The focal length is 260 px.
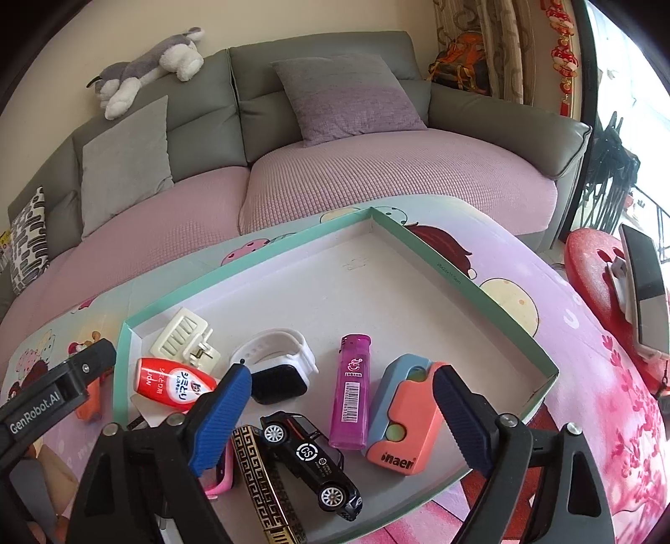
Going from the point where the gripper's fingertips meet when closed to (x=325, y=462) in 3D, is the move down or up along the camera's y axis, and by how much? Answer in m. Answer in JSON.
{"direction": "down", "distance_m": 0.045}

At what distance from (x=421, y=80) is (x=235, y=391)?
4.066ft

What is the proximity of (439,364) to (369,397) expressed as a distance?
0.05 meters

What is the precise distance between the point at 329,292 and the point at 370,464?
0.14m

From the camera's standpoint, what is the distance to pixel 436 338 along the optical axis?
0.18 metres

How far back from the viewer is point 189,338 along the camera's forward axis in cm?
17.5

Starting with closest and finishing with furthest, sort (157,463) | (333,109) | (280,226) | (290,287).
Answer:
1. (157,463)
2. (290,287)
3. (280,226)
4. (333,109)

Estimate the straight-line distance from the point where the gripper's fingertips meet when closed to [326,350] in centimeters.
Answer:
5.6

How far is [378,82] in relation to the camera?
2.024 feet

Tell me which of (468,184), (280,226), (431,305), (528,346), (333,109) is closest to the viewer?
(528,346)

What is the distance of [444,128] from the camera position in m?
0.75

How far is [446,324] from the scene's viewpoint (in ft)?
0.60

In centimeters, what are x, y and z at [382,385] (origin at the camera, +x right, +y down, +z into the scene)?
(2.5, 5.3, 14.5)

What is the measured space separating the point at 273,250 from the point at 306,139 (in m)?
0.56

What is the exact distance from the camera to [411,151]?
0.50 meters

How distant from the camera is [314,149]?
59.1 cm

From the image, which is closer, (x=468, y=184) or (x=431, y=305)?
(x=431, y=305)

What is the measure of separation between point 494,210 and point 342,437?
1.738 ft

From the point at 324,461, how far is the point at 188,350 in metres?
0.13

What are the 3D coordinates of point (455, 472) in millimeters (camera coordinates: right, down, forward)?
(66, 100, 110)

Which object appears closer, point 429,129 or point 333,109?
point 333,109

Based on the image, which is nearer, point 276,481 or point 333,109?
point 276,481

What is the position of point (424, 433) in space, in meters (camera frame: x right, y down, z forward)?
(0.045, 0.072, 0.117)

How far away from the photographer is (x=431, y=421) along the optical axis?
12.0 centimetres

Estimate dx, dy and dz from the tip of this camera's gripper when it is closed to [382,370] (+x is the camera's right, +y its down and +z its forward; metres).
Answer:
(0.027, 0.014, 0.037)

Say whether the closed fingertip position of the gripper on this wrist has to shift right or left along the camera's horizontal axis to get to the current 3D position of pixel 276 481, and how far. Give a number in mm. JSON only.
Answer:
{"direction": "left", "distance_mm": 36}

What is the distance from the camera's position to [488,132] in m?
0.60
